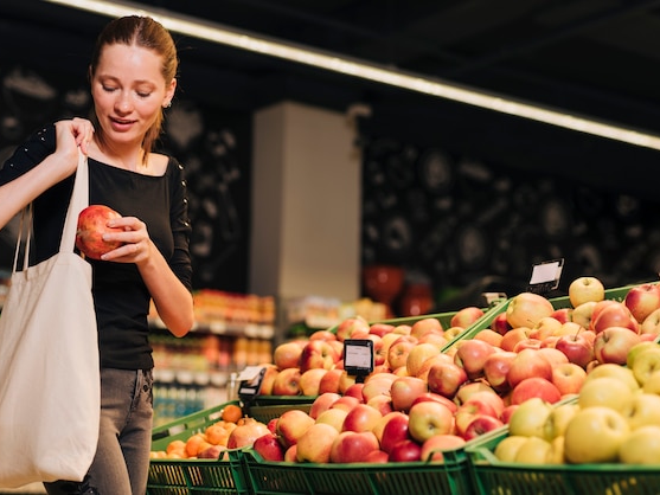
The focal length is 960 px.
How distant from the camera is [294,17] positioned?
784 cm

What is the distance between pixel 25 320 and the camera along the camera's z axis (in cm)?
199

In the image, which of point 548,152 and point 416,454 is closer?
point 416,454

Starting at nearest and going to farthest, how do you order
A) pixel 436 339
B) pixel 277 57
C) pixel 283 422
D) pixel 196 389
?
pixel 283 422, pixel 436 339, pixel 277 57, pixel 196 389

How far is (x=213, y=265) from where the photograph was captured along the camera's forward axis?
331 inches

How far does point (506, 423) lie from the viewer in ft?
6.63

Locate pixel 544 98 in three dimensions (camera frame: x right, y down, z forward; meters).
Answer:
(2.16, -1.50, 9.67)

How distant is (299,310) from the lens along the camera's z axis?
7.87 metres

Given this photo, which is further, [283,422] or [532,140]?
[532,140]

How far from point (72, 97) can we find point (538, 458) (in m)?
6.80

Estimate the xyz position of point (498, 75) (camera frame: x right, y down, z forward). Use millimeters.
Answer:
(1605, -1645, 9143)

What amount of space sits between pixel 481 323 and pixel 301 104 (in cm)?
605

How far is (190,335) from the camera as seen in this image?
7.63 m

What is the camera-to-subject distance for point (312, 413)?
8.32ft

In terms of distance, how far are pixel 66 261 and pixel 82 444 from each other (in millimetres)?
380

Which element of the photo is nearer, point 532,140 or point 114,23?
point 114,23

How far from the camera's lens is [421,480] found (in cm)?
180

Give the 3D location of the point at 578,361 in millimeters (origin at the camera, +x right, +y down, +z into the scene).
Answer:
(591, 271, 2277)

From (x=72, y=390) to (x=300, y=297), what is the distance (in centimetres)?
603

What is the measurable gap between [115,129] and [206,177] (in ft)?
20.9

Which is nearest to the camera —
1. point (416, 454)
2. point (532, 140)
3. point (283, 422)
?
point (416, 454)

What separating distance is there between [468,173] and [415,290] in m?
1.64

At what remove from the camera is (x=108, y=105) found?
2.17m
